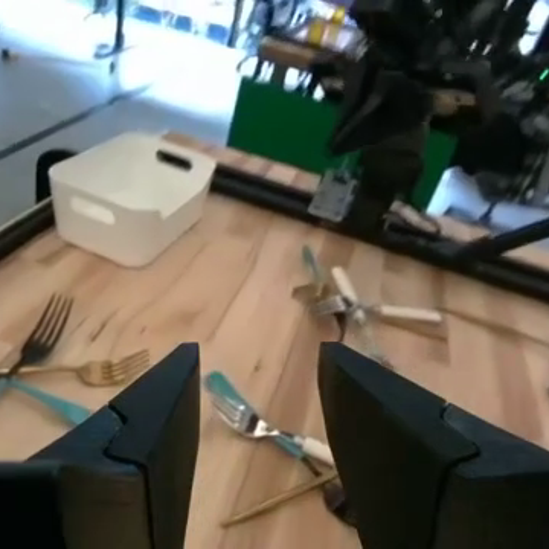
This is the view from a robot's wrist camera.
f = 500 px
(1) Need the left-right offset of the fork near [38, 345] wrt the fingertips. Tell me briefly.
Solution: Maybe 17cm to the left.
(2) how much further forward from the jaw tips to the fork near [38, 345]
Tell me briefly.
Solution: 30cm forward.
